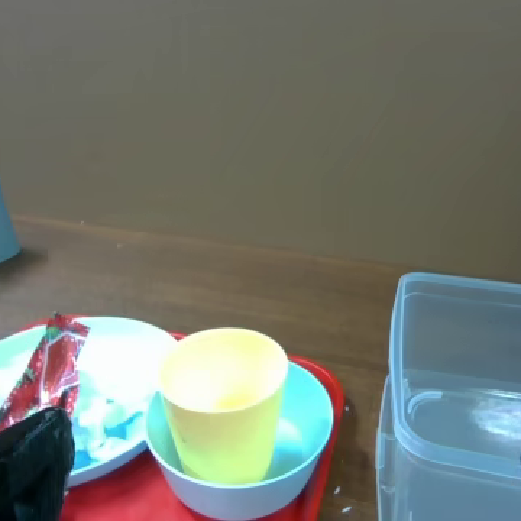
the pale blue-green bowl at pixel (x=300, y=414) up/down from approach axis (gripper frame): down 17.0 centimeters
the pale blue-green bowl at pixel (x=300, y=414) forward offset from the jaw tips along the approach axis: 18.8 centimeters
